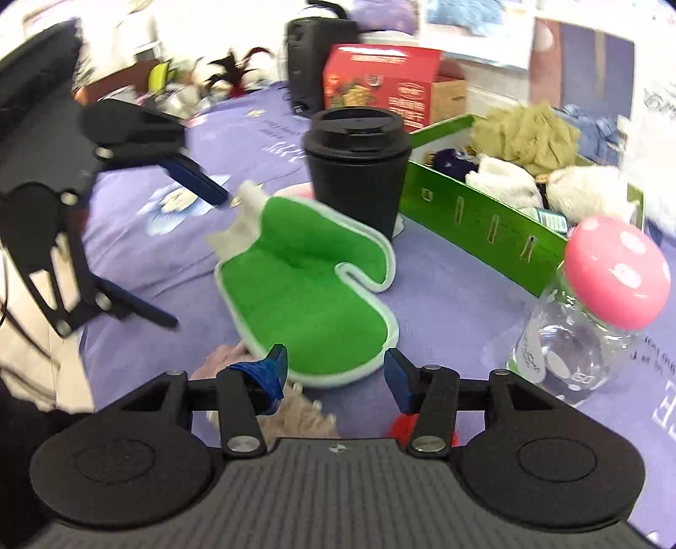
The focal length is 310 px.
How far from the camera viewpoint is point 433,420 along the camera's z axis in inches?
2.63

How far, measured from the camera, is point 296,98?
59.6 centimetres

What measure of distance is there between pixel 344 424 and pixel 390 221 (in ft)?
0.538

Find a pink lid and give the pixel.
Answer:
[617,273]

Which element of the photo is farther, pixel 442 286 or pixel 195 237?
pixel 195 237

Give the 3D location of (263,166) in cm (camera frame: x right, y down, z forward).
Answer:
(-11.0, -15.9, 43.2)

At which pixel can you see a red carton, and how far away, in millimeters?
[380,85], 438 millimeters

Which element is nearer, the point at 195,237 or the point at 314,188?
the point at 314,188

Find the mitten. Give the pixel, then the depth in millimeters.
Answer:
[313, 296], 237 millimeters

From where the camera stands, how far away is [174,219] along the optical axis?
344 mm

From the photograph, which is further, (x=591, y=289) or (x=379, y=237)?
(x=379, y=237)

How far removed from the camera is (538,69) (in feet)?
1.064

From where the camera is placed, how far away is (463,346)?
216mm

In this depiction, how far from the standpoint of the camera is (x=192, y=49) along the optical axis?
1.105 metres

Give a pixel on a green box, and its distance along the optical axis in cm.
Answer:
(486, 224), 25.0 cm

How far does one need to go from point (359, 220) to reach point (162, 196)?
0.313 metres

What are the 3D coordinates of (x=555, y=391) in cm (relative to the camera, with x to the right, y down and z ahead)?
(12.7, 6.8, 14.3)

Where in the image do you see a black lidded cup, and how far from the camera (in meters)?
(357, 169), 0.206 meters

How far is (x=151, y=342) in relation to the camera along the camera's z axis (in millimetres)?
217

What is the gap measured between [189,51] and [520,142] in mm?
1610

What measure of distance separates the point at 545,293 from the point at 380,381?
120mm

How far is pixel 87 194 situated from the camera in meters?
0.136
